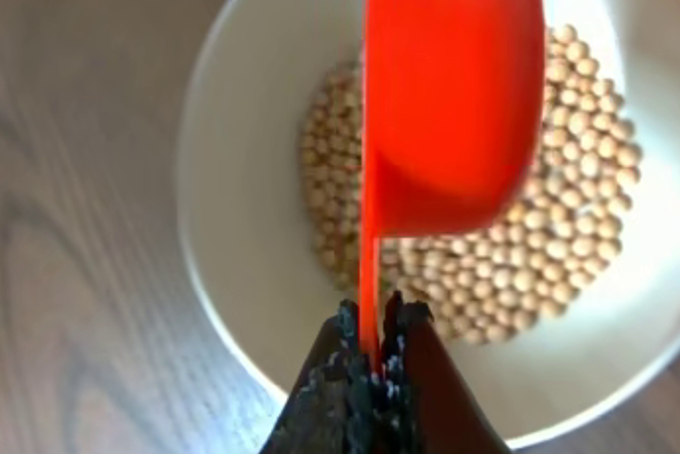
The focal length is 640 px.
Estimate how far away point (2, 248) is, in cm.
39.3
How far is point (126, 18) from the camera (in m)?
0.388
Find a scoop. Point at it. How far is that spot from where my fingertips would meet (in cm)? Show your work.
Where the fingertips would meet: at (358, 372), depth ≈ 9.5 cm
Scoop: at (454, 16), depth ≈ 10.0 cm
Forward = object depth - fingertip depth = 10.0 - 9.5 = 0.5 cm
Right of the fingertips ≈ 1.5 cm
Down from the fingertips ≈ -5.4 cm
Total distance = √(forward² + right² + down²) = √(0.5² + 1.5² + (-5.4)²) = 5.6 cm
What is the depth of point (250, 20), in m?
0.209
